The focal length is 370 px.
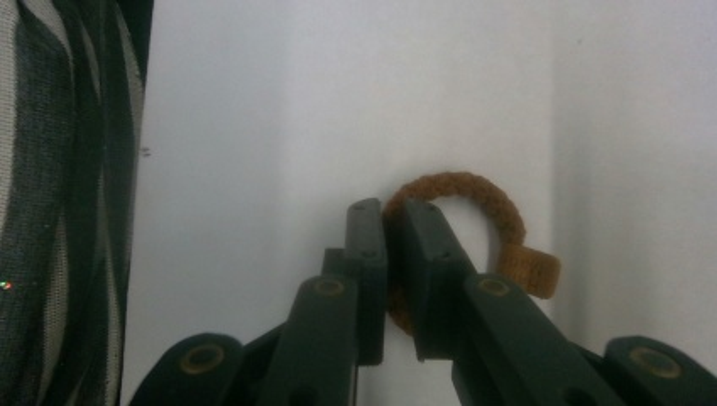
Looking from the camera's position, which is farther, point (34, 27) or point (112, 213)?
point (112, 213)

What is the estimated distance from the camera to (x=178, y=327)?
0.111m

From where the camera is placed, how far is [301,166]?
0.117 m

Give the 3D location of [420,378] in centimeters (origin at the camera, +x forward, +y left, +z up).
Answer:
(11.8, -2.0, -5.6)

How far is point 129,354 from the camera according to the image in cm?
10.9

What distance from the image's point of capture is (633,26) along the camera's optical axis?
0.131 m

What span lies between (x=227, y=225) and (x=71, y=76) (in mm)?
74

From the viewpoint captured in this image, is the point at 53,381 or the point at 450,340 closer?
the point at 450,340

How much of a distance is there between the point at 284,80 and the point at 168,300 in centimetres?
7.7

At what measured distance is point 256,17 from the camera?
117 mm

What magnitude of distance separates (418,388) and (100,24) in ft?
0.587

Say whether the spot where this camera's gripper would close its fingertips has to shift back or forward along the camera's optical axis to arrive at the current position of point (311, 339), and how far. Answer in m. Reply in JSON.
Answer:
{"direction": "back", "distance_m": 0.057}

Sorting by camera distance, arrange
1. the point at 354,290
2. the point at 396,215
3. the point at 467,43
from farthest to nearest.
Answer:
the point at 467,43
the point at 396,215
the point at 354,290

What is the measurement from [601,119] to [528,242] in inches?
2.04

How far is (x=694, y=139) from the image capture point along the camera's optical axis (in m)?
0.132

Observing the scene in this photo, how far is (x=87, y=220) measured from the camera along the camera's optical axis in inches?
5.19

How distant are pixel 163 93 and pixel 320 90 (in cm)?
4.8

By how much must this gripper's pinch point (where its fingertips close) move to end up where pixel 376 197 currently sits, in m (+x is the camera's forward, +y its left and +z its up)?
(0.006, 0.003, 0.008)

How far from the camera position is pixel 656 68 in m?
0.132

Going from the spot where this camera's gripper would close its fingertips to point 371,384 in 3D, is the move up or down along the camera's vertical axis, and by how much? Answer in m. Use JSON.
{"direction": "down", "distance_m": 0.051}

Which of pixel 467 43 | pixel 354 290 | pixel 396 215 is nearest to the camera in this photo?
pixel 354 290

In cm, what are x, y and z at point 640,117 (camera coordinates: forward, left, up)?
(13.0, -10.1, 3.1)

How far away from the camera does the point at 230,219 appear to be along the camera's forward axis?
0.373 ft

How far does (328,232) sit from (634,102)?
118mm

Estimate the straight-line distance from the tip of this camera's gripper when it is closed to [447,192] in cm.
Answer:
2.3

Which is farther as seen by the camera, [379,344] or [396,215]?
[396,215]

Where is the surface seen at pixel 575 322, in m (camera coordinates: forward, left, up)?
(0.125, -0.074, -0.041)
